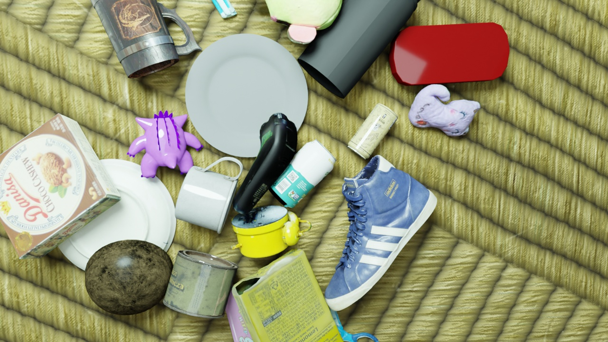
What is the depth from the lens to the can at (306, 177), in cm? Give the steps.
Opposite edges: (276, 198), (326, 149)
True size parallel to the image plane ≈ 10.4 cm
Size in the image = √((326 − 276)² + (198 − 149)²) = 70 px
Focal length ≈ 440 px
Depth = focal length × true size / size in the image = 440 × 10.4 / 70 = 65.4 cm
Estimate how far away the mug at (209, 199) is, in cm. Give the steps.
Opposite edges: (228, 156), (204, 227)
True size parallel to the image plane ≈ 10.7 cm
Size in the image = √((228 − 204)² + (227 − 156)²) = 75 px
Depth = focal length × true size / size in the image = 440 × 10.7 / 75 = 62.8 cm
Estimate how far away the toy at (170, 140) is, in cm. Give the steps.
Opposite edges: (129, 147), (202, 147)
True size parallel to the image plane ≈ 10.5 cm
Size in the image = 202 − 129 = 73 px
Depth = focal length × true size / size in the image = 440 × 10.5 / 73 = 63.3 cm
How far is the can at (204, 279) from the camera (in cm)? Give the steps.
Opposite edges: (209, 254), (190, 315)
True size parallel to the image plane ≈ 9.3 cm
Size in the image = √((209 − 190)² + (315 − 254)²) = 64 px
Depth = focal length × true size / size in the image = 440 × 9.3 / 64 = 63.9 cm
